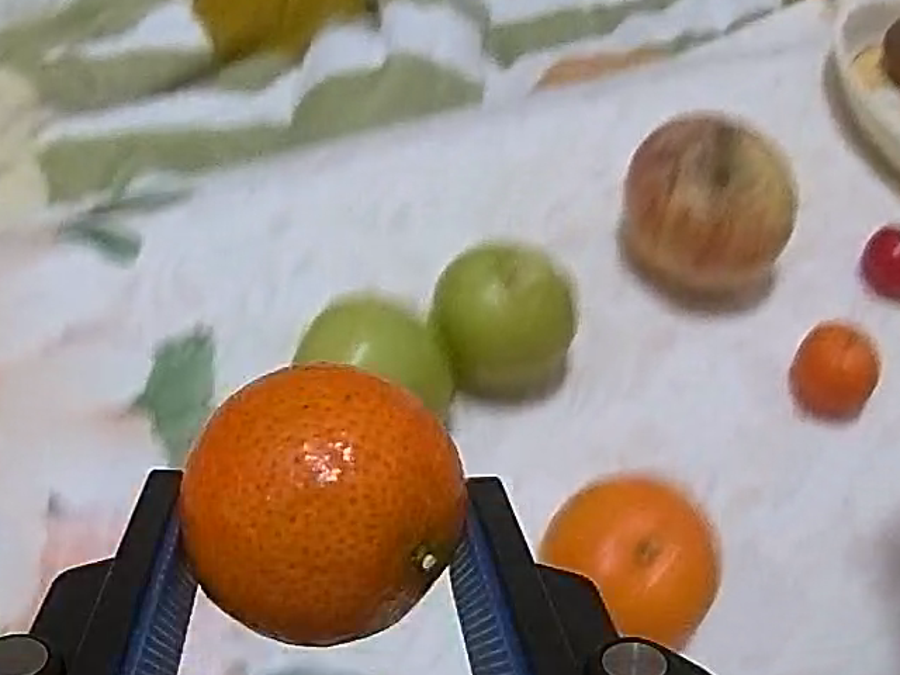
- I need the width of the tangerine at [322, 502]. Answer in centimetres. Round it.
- 3 centimetres
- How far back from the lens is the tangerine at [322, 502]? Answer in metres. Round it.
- 0.10 metres
